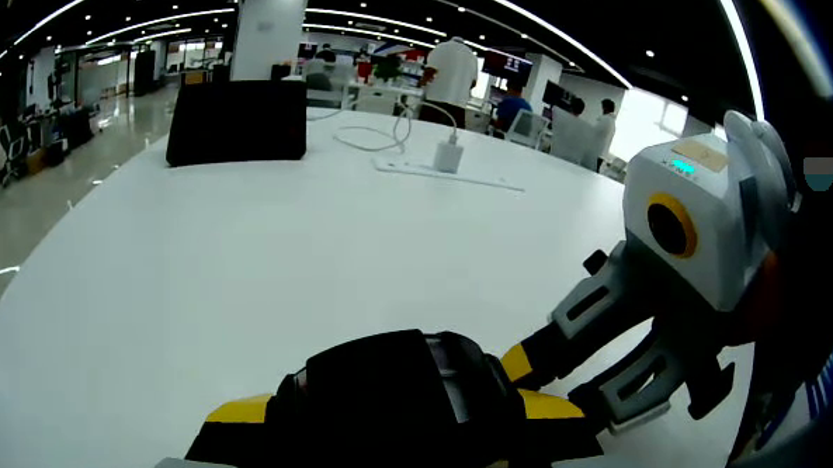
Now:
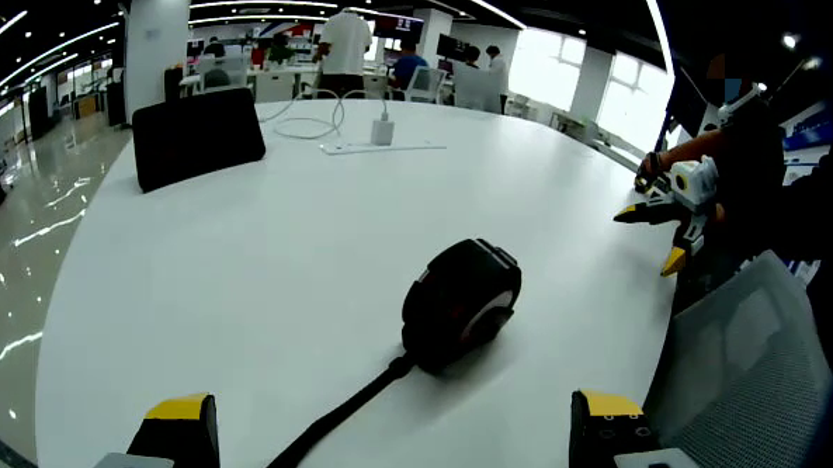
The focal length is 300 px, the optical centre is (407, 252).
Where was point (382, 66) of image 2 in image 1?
[487, 104]
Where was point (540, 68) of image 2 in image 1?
[642, 134]
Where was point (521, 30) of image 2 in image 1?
[627, 89]
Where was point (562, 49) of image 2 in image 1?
[664, 115]
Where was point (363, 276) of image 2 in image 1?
[321, 322]
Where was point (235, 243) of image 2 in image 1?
[212, 238]
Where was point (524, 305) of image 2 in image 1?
hidden
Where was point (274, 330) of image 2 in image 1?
[183, 349]
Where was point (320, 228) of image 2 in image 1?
[311, 247]
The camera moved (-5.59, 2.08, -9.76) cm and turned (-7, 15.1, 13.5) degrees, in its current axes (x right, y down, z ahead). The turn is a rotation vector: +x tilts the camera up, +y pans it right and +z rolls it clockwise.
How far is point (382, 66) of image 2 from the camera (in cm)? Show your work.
Same point in image 1: (487, 104)
Lens distortion: too large to triangulate
Depth ≈ 340.5 cm
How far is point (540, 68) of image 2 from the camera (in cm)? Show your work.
Same point in image 1: (642, 134)
Lens distortion: too large to triangulate
Depth ≈ 475.9 cm
